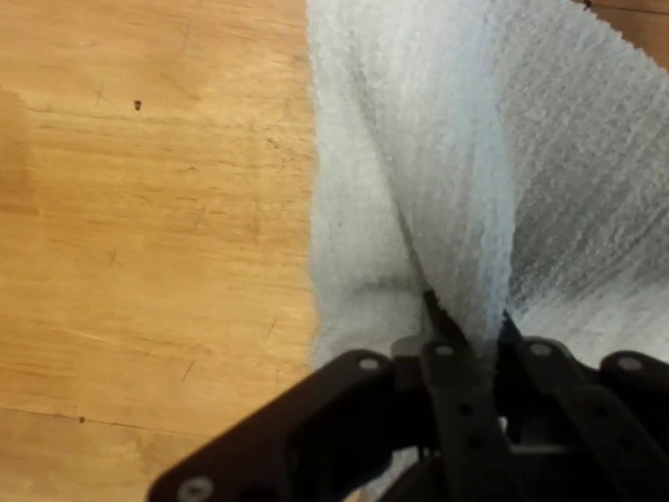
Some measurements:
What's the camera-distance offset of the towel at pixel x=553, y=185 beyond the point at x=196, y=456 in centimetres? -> 7
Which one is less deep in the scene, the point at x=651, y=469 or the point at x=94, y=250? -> point at x=651, y=469
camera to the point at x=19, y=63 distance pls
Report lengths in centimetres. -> 33
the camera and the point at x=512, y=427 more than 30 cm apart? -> no
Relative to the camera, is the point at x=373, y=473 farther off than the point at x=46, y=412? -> no
